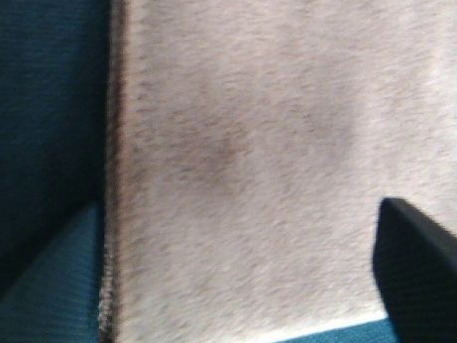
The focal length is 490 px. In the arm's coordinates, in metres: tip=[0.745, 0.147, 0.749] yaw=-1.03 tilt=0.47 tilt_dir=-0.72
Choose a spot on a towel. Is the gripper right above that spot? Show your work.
Towel: pixel (268, 107)
Where the gripper would land: (219, 218)
Error right in the picture ≈ 0.014 m
Error up in the picture ≈ 0.029 m
Picture right, in the arm's axes = (cos(yaw), sin(yaw)) = (cos(-1.03), sin(-1.03)) = (0.515, -0.857)
Picture up, in the arm's axes = (-sin(yaw), cos(yaw)) = (0.857, 0.515)
Move = error right · picture right + error up · picture up = 0.014 · (0.515, -0.857) + 0.029 · (0.857, 0.515) = (0.032, 0.003) m
New position = tip + move = (0.745, 0.147) + (0.032, 0.003) = (0.777, 0.150) m
Distance to move = √(0.032² + 0.003²) = 0.032 m
Lined up (within 0.02 m)? 0.032 ≥ 0.02, so no
